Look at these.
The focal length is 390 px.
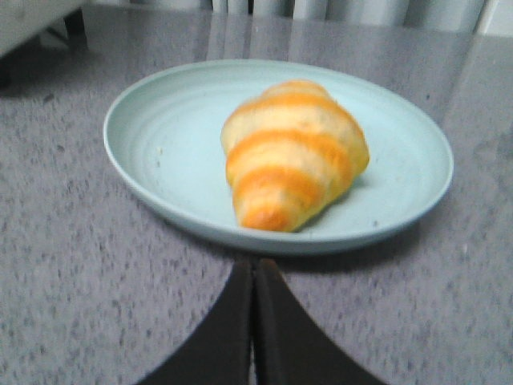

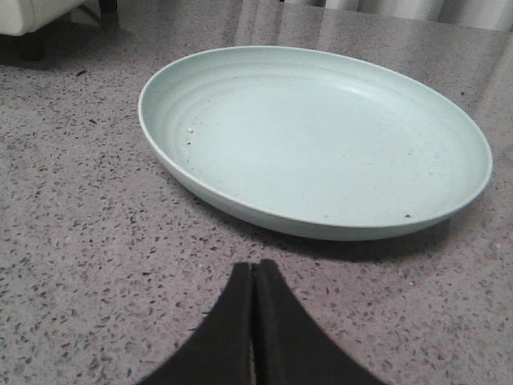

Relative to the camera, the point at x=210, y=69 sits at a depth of 0.287 metres.
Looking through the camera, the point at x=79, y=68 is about 0.309 metres away.
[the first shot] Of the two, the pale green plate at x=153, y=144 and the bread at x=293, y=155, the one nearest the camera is the bread.
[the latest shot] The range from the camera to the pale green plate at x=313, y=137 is 0.259 metres.
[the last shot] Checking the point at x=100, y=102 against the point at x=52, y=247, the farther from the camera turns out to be the point at x=100, y=102.
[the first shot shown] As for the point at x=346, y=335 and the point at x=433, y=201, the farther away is the point at x=433, y=201.
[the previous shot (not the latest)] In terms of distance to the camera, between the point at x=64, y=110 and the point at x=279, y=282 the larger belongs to the point at x=64, y=110.
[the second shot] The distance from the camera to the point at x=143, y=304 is 0.152 metres.
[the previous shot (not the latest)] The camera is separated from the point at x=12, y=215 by 0.199 metres.
